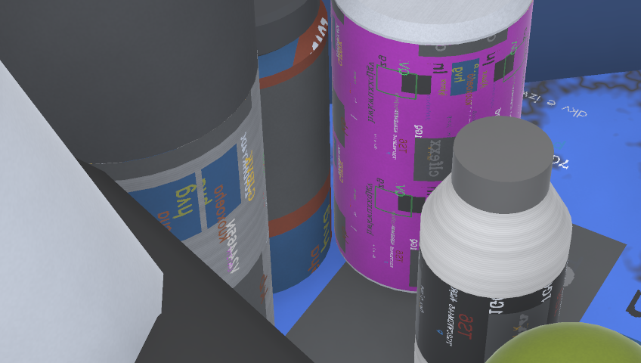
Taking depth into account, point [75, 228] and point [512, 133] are 8 inches apart.
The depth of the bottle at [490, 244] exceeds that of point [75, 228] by 7 inches.
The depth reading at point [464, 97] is 17 inches.
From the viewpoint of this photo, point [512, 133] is 16 inches away.
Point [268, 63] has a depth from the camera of 16 inches.
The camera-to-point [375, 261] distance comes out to 19 inches.
